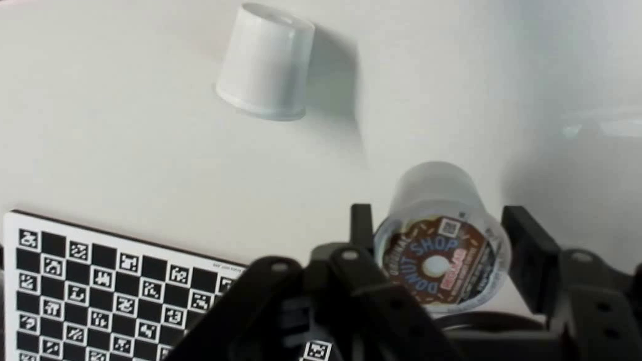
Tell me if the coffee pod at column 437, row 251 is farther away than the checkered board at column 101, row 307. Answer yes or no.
No.

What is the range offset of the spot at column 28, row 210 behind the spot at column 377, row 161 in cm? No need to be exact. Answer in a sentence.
It's 9 centimeters farther away.

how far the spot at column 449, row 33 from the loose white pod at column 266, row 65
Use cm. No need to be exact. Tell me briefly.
Looks like 9 centimeters.

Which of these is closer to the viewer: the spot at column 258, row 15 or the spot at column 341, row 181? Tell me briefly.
Looks like the spot at column 258, row 15.

